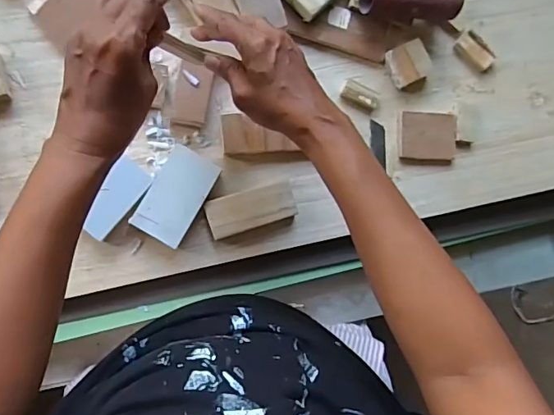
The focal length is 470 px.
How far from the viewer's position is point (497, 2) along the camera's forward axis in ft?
1.825

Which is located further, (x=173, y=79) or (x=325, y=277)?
(x=325, y=277)

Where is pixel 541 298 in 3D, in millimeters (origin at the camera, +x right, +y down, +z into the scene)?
(755, 262, 1386)

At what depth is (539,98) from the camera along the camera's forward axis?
0.557 meters

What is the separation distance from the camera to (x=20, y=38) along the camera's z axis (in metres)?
0.448

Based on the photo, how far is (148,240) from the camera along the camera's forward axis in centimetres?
46.3

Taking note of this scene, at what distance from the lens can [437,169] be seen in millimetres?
529

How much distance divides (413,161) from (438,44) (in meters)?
0.134

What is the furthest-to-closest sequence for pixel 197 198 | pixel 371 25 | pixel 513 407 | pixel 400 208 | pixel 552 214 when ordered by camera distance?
pixel 552 214 → pixel 371 25 → pixel 197 198 → pixel 400 208 → pixel 513 407

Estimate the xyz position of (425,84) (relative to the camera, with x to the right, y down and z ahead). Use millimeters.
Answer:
(164, -136, 529)

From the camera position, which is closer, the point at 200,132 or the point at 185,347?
the point at 185,347

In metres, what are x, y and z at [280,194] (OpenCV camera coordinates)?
(0.003, -0.013, 0.476)

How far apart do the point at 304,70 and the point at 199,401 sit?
24.4 centimetres

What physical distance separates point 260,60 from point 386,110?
0.719 ft

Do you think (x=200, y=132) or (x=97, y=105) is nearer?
(x=97, y=105)

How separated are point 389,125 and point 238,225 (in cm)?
20.1

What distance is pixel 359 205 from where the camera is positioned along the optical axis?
0.344 meters

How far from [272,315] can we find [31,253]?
20.0 cm

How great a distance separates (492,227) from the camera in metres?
0.579

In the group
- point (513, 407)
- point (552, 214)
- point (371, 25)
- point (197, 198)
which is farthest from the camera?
point (552, 214)

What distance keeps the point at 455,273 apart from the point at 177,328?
0.707 ft

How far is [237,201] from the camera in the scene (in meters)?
0.468

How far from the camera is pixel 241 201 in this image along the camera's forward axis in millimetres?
468
